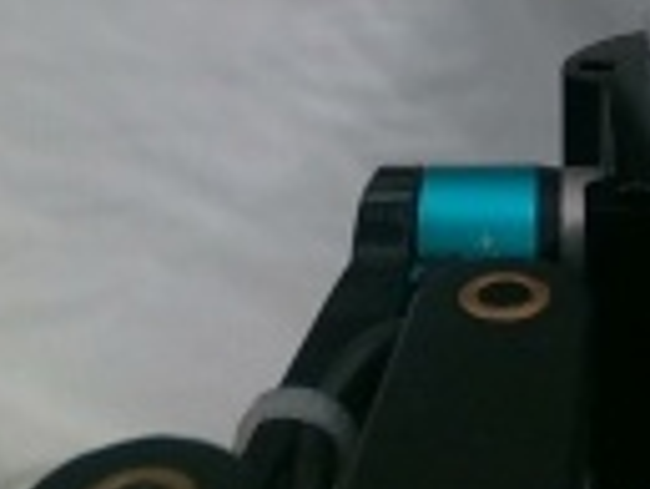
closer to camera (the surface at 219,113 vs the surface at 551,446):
the surface at 551,446
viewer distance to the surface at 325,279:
27.4 centimeters
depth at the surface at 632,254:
8.3 centimeters
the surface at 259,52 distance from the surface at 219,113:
2.3 centimeters
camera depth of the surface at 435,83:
30.1 centimeters
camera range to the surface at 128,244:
29.0 centimeters
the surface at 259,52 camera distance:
31.7 centimeters
